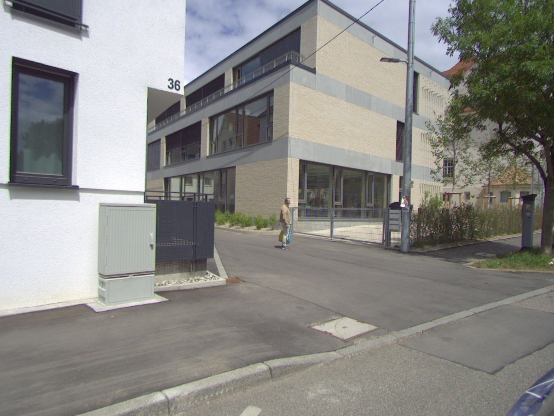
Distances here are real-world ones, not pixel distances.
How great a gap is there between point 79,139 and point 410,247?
10491mm

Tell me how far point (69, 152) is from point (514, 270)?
990 centimetres

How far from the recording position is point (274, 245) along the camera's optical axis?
43.1 ft

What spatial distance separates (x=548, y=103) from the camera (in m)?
10.4

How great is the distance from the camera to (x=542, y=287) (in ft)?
25.1

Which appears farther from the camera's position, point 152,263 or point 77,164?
point 152,263

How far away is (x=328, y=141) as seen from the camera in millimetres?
20091

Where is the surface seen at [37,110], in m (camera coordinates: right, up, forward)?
(-3.38, 1.33, 4.92)

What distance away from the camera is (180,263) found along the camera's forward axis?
6411 millimetres

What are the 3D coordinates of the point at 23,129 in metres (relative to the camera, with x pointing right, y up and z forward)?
(-3.48, 1.03, 4.75)

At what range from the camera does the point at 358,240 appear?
591 inches

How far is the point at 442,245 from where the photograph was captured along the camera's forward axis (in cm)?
1341

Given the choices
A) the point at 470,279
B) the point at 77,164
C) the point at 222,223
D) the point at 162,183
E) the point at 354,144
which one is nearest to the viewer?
the point at 77,164

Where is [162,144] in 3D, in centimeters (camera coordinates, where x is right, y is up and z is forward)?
(-1016, 548, 3204)

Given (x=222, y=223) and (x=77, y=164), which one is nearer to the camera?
(x=77, y=164)

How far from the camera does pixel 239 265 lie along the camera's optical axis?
8.77 meters

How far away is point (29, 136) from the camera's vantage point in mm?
4815

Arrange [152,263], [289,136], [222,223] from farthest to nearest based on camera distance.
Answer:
[222,223]
[289,136]
[152,263]

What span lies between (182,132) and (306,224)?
15021 mm

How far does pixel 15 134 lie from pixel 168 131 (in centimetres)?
2763

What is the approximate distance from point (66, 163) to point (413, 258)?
9089 mm

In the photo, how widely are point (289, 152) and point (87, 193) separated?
13471 mm

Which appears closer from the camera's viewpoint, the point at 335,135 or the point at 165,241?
the point at 165,241
